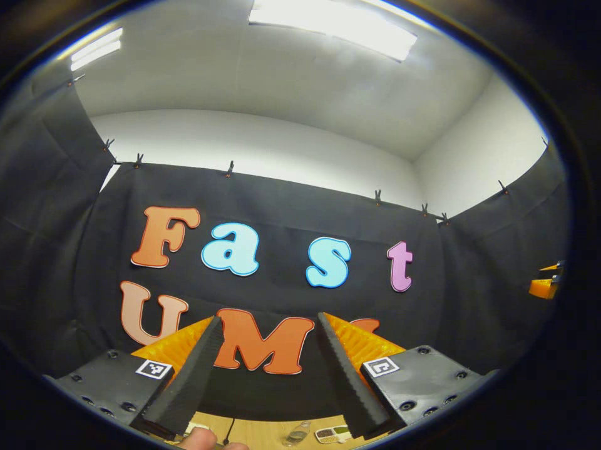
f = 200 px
**From the camera's point of view, which is nearer: the spot at pixel <389, 160> or the spot at pixel <263, 139>?**
spot at pixel <263, 139>

**What depth does the camera see the spot at pixel <236, 368> at? Answer in centimetres. Just the number.**
38.7

**Tell me how far into the scene the spot at pixel <267, 99> sits, measured from the camera. Answer in centimetres. Just the number.**
115.1

